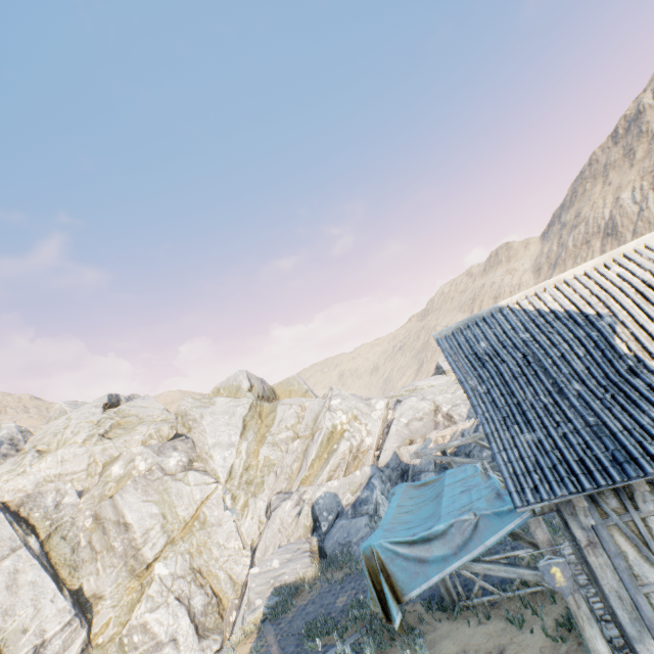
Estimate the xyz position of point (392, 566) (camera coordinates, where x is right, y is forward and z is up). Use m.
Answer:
(1.24, 6.17, -4.52)

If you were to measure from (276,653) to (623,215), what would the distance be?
78.4 meters

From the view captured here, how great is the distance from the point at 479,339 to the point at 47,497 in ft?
97.9

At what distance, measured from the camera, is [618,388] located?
5148mm

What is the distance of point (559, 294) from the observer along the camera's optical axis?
22.2ft

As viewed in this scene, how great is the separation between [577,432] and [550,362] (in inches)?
56.6

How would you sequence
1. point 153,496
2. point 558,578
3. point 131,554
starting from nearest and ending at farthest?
point 558,578, point 131,554, point 153,496

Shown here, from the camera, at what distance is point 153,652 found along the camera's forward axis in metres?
17.4

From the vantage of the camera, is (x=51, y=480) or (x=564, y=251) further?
(x=564, y=251)

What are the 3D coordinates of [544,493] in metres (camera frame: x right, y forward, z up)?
(3.09, 4.66, -2.37)

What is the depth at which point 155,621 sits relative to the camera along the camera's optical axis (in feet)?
58.9

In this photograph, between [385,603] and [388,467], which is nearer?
[385,603]

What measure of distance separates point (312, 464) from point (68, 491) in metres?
17.9

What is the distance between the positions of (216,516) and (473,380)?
21.1 meters

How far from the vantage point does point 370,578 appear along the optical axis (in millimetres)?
6379

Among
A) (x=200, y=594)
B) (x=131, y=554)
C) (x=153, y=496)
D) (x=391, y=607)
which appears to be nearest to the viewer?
(x=391, y=607)

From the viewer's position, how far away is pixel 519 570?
5590 millimetres

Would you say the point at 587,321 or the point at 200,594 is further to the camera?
the point at 200,594

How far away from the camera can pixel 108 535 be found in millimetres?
21219

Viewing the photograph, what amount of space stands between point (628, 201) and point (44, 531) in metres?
89.2

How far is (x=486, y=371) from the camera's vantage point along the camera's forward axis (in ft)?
21.4

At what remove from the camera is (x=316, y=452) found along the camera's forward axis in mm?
21031

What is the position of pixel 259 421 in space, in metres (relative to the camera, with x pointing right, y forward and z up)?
(-5.71, 27.48, -7.94)
